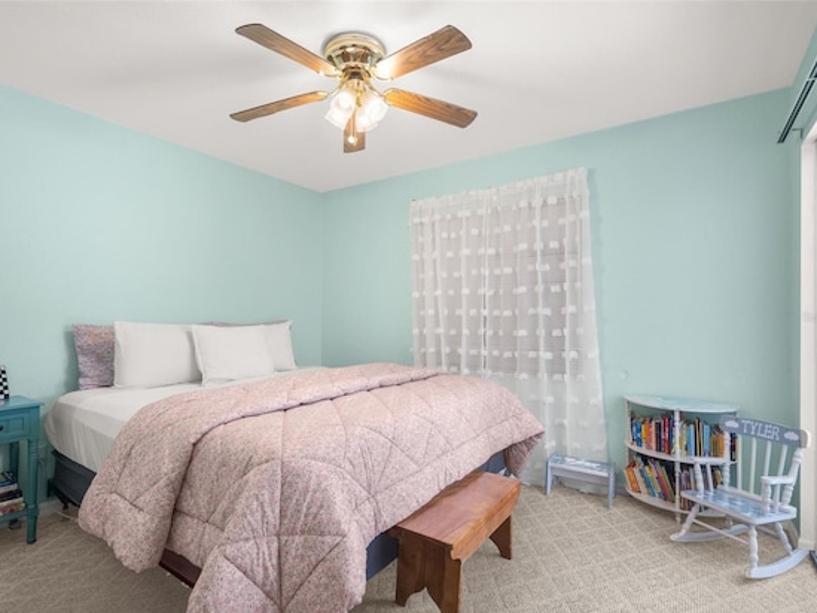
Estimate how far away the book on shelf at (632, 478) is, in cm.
276.0
